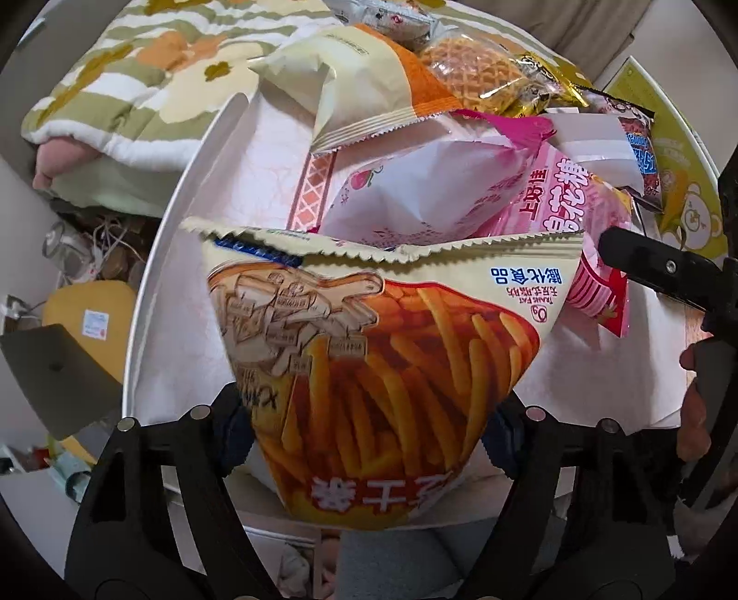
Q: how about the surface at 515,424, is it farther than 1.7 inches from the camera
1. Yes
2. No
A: 1. Yes
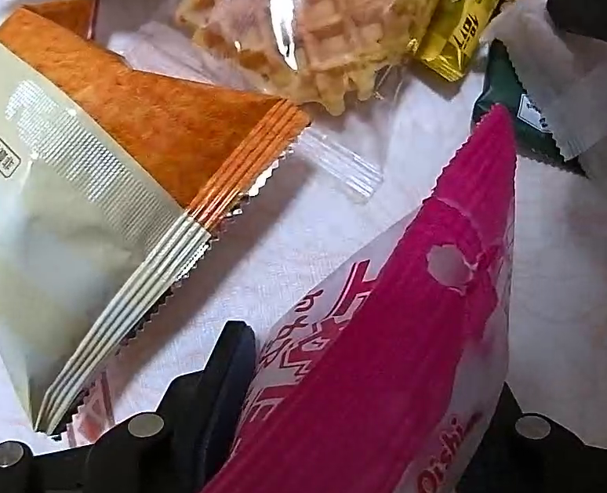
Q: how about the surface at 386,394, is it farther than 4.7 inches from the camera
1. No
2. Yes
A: 1. No
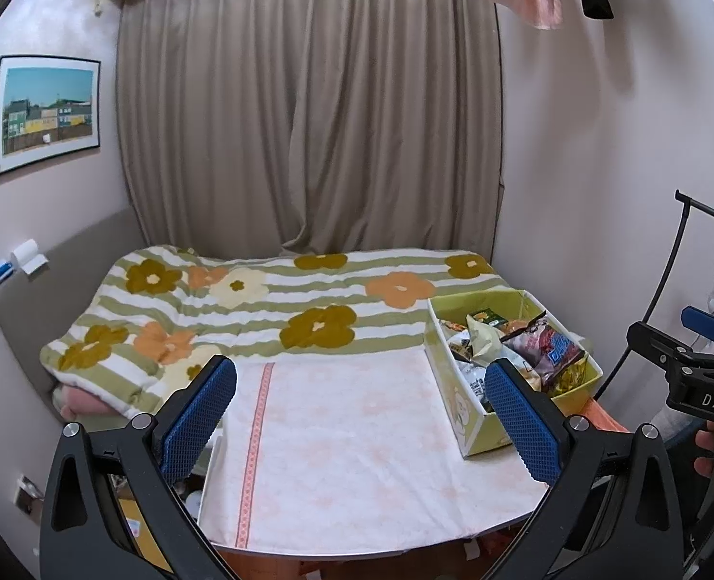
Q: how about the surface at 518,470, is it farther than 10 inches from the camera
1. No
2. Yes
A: 2. Yes
